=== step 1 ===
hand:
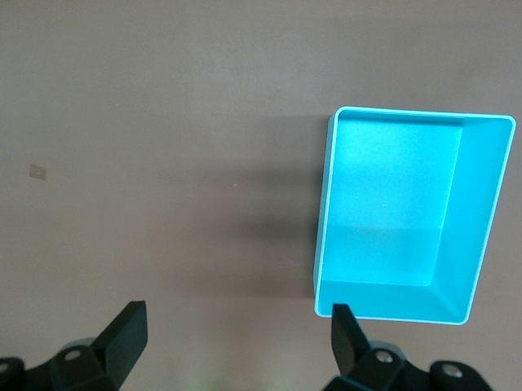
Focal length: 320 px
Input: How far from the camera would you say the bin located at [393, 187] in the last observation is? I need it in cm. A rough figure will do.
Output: Around 54 cm.
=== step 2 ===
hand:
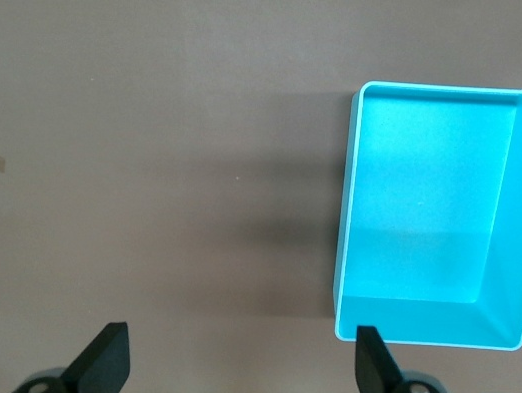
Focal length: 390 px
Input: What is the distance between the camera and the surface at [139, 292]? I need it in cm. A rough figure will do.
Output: Around 60 cm.
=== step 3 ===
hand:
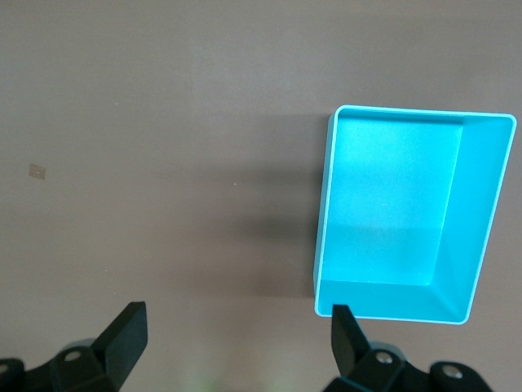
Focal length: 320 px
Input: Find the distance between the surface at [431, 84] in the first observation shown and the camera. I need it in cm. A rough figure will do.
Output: Around 50 cm.
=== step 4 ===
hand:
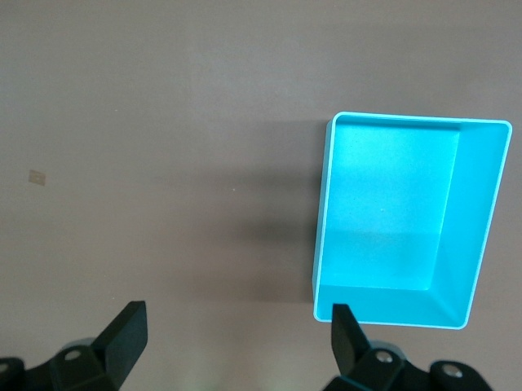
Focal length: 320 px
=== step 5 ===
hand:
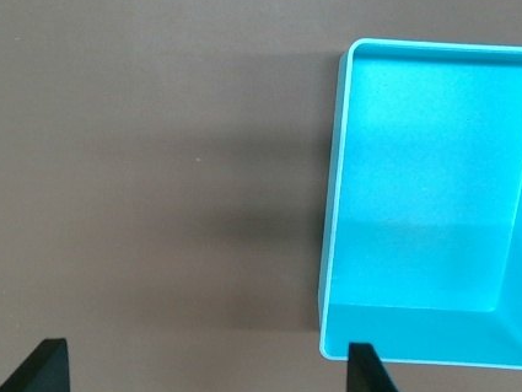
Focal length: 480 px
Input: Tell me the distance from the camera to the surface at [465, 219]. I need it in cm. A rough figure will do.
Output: Around 56 cm.
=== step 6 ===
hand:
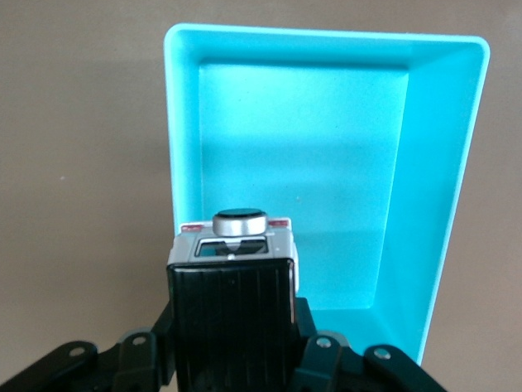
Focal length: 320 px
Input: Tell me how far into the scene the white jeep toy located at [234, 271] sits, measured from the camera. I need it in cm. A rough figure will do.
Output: Around 11 cm.
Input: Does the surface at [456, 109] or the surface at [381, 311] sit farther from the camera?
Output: The surface at [381, 311].
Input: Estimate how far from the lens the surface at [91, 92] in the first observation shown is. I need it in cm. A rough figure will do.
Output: Around 52 cm.
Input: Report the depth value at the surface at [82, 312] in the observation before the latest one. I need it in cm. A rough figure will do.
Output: Around 60 cm.
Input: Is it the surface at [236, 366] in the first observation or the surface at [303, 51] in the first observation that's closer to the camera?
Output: The surface at [303, 51] in the first observation.
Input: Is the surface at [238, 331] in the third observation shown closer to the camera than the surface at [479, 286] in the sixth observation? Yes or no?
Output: No.
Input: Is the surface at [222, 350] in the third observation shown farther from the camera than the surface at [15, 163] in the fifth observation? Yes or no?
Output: Yes.
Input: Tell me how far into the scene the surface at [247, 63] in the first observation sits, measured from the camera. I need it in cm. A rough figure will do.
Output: Around 50 cm.
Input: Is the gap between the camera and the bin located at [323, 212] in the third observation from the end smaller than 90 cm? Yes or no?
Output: Yes.
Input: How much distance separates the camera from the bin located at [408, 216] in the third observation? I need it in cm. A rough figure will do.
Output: Around 55 cm.
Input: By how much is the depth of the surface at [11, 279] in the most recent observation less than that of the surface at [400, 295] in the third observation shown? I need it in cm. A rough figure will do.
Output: 17 cm.
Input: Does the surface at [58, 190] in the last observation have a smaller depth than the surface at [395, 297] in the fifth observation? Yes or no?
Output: Yes.
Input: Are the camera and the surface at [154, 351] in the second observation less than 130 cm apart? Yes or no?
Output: Yes.
